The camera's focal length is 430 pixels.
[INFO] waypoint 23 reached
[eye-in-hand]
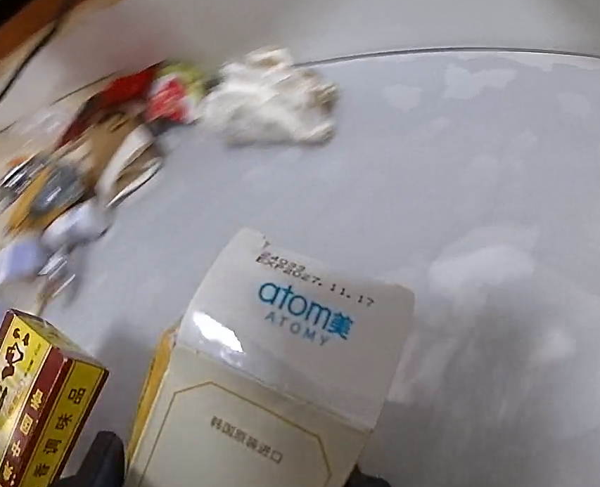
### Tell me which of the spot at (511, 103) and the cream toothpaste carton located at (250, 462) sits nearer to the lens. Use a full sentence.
The nearer one is the cream toothpaste carton located at (250, 462).

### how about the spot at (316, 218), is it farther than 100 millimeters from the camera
Yep.

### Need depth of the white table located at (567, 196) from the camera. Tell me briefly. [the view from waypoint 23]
About 176 millimeters.

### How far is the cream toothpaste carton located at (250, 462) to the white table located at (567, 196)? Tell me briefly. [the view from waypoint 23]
Roughly 183 millimeters.

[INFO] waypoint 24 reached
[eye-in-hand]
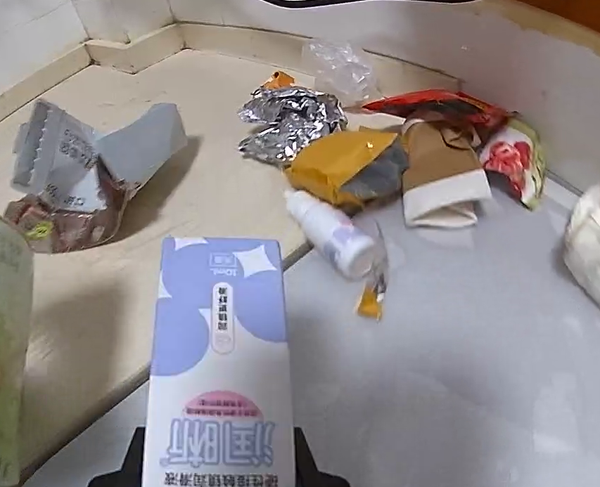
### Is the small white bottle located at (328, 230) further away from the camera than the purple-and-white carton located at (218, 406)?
Yep.

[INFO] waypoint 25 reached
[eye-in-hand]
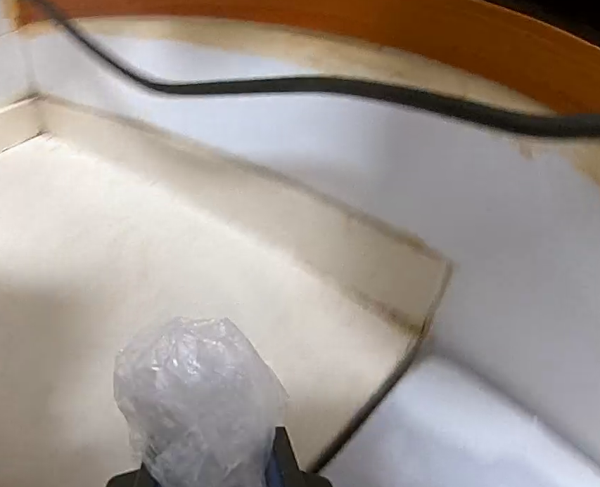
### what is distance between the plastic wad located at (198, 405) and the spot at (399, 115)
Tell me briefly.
About 124 millimeters apart.

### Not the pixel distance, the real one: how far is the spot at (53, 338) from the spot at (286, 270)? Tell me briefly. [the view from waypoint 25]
It comes to 120 millimeters.

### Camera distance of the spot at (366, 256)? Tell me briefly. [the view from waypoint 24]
219 millimeters from the camera.

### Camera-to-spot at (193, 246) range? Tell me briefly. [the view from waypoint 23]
237 millimeters from the camera.

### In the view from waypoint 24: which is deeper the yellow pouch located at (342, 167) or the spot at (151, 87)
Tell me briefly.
That's the spot at (151, 87).

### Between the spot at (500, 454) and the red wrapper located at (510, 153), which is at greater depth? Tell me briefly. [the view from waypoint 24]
The red wrapper located at (510, 153), I'd say.

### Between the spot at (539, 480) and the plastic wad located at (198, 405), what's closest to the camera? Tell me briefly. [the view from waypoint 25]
The plastic wad located at (198, 405), it seems.

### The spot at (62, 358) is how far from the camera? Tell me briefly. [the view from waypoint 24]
It's about 209 millimeters away.

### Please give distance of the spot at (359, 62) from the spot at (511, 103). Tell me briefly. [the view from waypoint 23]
approx 109 millimeters

